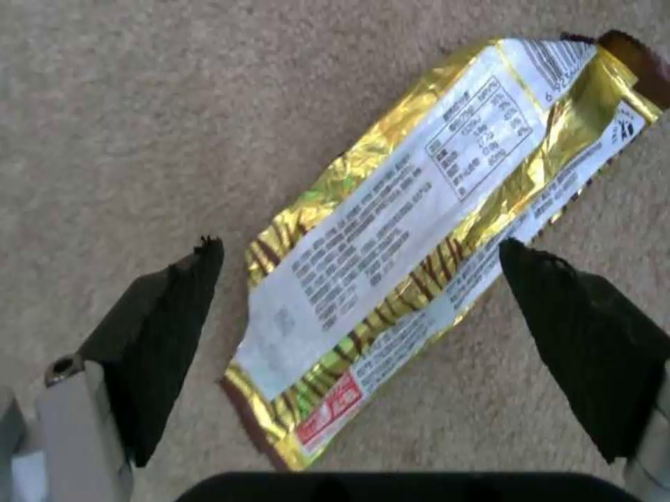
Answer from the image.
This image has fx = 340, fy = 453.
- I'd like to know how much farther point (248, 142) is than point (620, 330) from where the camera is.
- 7.6 centimeters
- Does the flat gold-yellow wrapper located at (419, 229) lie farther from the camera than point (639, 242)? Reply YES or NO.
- NO
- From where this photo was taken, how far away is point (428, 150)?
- 13.6 centimeters
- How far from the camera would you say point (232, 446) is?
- 15.7 centimeters
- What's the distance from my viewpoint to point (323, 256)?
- 14.1 centimeters
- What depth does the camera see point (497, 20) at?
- 15.4 centimeters
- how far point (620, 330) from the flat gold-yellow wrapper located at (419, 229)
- 7.1 centimeters
